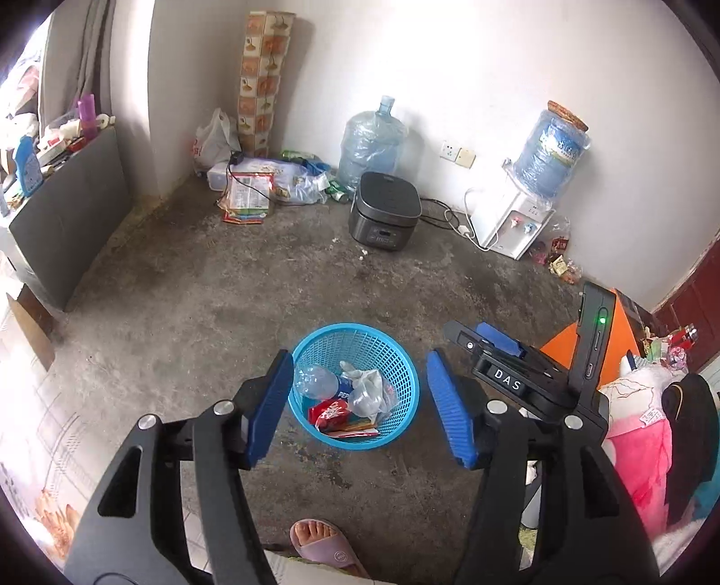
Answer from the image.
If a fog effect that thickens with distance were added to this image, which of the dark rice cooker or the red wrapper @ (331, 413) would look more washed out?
the dark rice cooker
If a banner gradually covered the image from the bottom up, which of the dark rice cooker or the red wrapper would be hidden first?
the red wrapper
